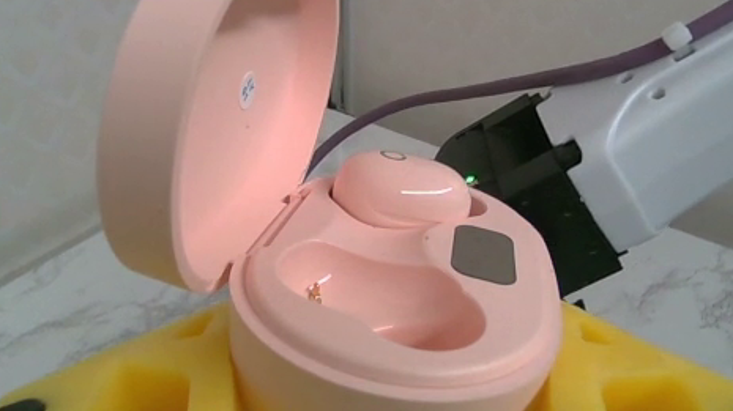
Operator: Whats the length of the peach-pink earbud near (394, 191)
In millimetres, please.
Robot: Roughly 20 mm.
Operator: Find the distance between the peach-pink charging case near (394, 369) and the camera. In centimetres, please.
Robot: The depth is 5.7 cm.
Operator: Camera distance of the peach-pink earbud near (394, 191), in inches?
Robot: Roughly 3.5 in from the viewpoint.
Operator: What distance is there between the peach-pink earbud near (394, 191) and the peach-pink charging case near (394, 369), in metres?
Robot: About 0.035 m.
